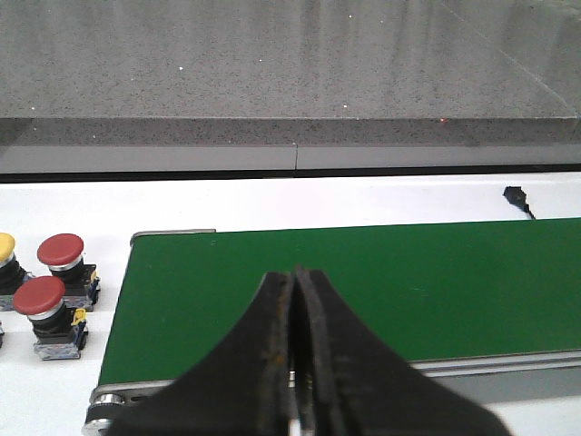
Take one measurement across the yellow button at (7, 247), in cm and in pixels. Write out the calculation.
Real span ≈ 2.4 cm
Edges: (7, 233), (7, 258)
Span in the image = 258 - 233 = 25 px
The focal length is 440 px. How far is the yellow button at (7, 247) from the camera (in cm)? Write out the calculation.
Distance = focal length × real span / span in the image = 440 × 2.4 / 25 = 42.2 cm
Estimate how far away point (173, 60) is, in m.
0.679
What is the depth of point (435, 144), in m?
0.610
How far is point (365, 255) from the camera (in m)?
0.417
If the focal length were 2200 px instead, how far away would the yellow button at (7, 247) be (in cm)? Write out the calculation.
Distance = focal length × real span / span in the image = 2200 × 2.4 / 25 = 211.2 cm
